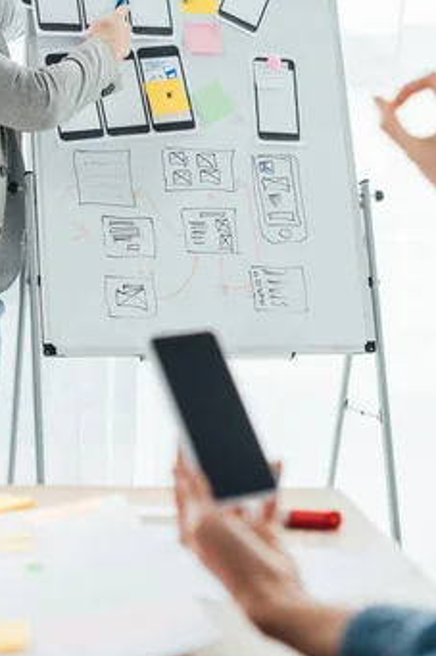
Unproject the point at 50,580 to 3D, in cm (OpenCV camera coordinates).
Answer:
(-15, 22, 118)

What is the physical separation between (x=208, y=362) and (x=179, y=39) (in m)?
1.71

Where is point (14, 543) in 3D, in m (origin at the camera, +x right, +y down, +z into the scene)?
(-0.20, 0.21, 1.29)

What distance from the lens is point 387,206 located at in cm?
320

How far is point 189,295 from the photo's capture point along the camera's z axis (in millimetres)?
2574

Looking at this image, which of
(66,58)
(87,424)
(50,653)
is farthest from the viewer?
(87,424)

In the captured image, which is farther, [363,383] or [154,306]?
[363,383]

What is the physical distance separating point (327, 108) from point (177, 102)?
0.31m

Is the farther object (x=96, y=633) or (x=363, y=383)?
(x=363, y=383)

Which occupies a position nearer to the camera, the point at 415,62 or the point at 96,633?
the point at 96,633

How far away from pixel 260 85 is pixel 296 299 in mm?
443

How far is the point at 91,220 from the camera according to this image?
2.56m

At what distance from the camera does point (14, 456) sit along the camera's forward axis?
2.90 m

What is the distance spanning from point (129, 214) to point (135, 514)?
49.1 inches

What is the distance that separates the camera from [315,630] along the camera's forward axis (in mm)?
985

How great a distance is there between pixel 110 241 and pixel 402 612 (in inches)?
65.9

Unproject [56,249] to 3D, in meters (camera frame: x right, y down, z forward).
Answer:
(-0.31, -0.15, 2.53)

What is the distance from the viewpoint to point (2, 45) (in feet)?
9.14

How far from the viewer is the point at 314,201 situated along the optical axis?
2.65 meters

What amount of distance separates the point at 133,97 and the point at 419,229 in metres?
0.91

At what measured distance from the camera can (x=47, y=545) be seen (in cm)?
129

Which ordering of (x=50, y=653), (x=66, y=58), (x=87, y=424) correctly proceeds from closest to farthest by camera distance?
(x=50, y=653) → (x=66, y=58) → (x=87, y=424)

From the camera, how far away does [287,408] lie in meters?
3.25
